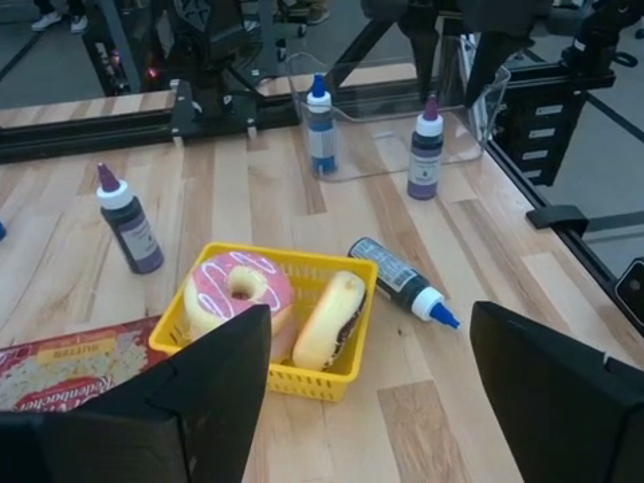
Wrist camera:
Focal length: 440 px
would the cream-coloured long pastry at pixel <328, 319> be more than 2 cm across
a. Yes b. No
a.
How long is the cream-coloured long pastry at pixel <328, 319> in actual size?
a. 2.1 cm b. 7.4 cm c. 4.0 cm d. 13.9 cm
b.
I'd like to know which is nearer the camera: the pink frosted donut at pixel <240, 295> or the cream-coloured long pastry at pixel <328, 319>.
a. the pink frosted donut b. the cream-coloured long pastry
b.
